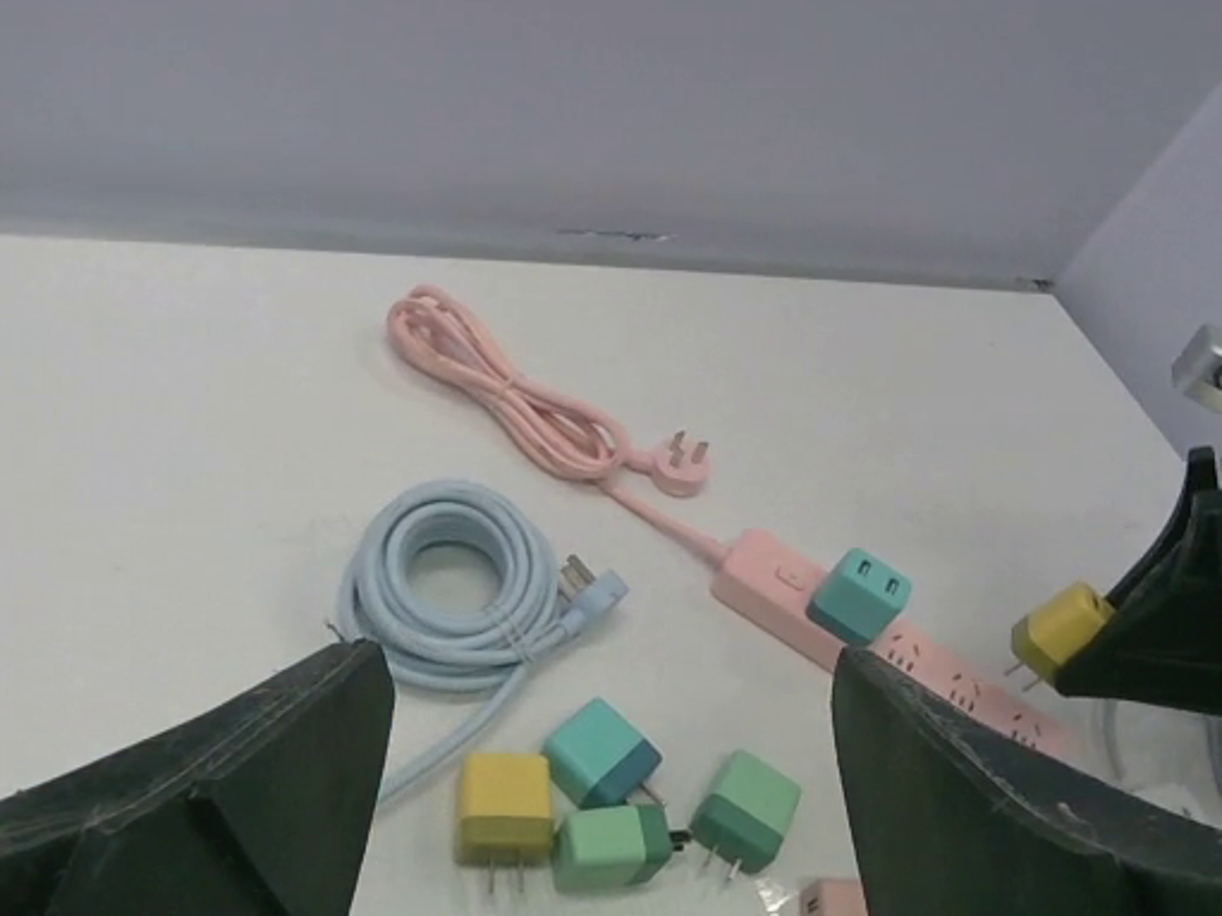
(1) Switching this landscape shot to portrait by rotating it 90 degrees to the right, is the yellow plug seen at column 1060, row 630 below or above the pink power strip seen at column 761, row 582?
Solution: below
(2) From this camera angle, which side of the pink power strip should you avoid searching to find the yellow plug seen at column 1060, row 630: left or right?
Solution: left
